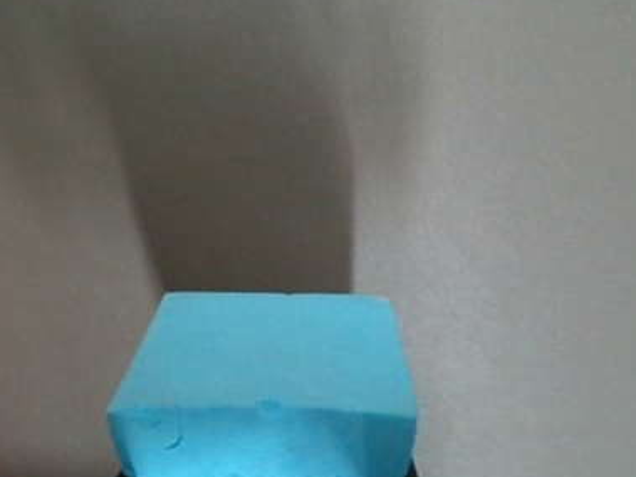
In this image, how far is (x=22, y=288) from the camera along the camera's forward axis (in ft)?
0.75

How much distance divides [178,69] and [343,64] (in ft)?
0.17

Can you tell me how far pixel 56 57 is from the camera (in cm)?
20.2

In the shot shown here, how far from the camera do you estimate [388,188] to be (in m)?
0.21

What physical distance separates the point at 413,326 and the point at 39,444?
6.01 inches

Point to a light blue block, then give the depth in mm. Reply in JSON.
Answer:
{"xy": [267, 466], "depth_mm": 132}

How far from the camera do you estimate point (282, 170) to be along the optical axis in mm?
213

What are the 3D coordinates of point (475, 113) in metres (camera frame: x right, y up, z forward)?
(0.049, 0.039, 0.205)

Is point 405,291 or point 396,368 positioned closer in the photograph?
point 396,368

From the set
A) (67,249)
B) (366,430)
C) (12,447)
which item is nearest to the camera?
(366,430)

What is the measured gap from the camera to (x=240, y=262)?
0.22 metres

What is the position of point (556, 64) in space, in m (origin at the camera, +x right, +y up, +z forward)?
(0.073, 0.053, 0.200)

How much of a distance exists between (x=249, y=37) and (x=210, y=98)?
0.87 inches

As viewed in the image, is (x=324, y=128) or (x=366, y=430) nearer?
(x=366, y=430)

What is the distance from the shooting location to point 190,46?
200 millimetres

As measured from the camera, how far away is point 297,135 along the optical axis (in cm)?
20.9

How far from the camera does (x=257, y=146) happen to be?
0.690ft
